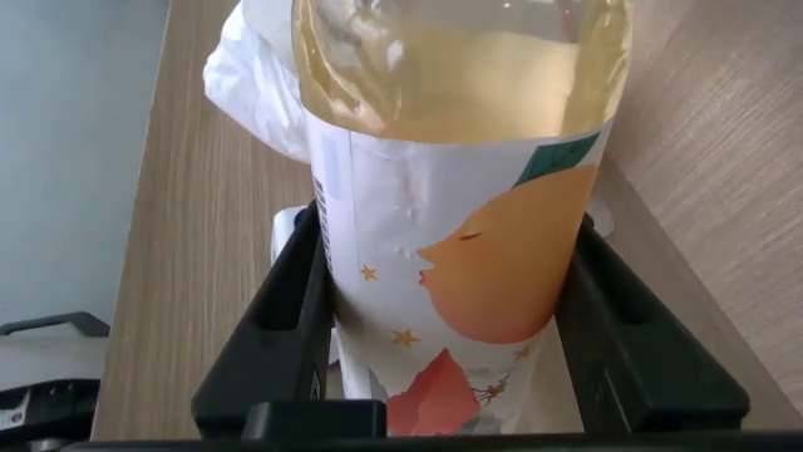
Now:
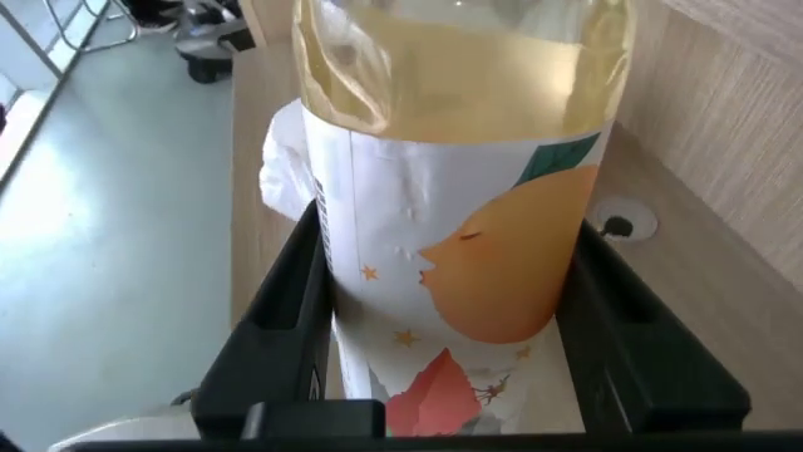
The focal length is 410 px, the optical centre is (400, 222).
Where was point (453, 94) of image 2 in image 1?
moved
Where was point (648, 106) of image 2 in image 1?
[626, 114]
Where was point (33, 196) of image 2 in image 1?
out of view
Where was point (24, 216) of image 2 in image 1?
out of view
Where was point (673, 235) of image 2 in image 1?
[626, 239]
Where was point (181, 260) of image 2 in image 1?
[44, 167]
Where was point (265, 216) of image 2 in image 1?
[201, 111]
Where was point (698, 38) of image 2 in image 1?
[698, 56]
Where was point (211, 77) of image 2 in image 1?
out of view
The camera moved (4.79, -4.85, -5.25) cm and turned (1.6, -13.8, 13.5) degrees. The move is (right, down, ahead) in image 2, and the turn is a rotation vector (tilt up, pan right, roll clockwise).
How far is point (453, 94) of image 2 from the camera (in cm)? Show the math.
Match in image 1: it moved, so can't triangulate
Depth ≈ 6.7 cm
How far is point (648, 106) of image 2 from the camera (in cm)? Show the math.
Match in image 1: (626, 114)
Lens distortion: small
Corrected for the turn = (626, 114) rotated by (-1.6, 13.8, -13.5) degrees = (735, 37)
Parallax in x = 735 − 648 = 87 px
Pixels from centre = 735 − 400 = 335 px
Depth = (focal length × move right − pixels from centre × move ahead) / parallax = (410 × 4.79 − 335 × (-5.25)) / 87 = (1963.9 − (-1758.75)) / 87 = 3722.65 / 87 = 42.8 cm
